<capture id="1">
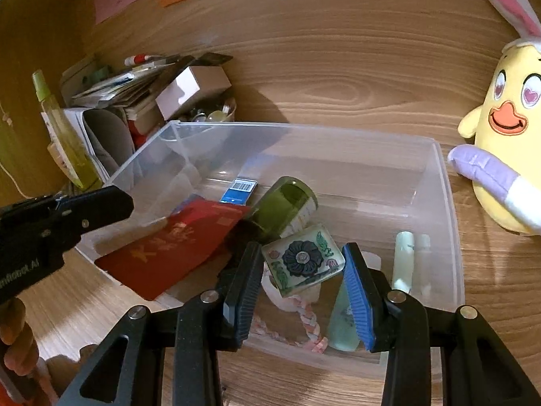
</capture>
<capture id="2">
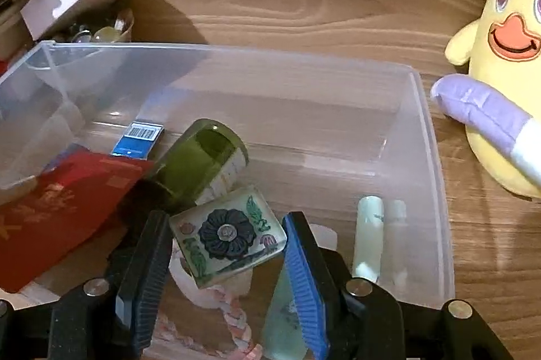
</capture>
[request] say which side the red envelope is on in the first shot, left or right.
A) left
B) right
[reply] A) left
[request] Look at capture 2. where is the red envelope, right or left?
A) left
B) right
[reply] A) left
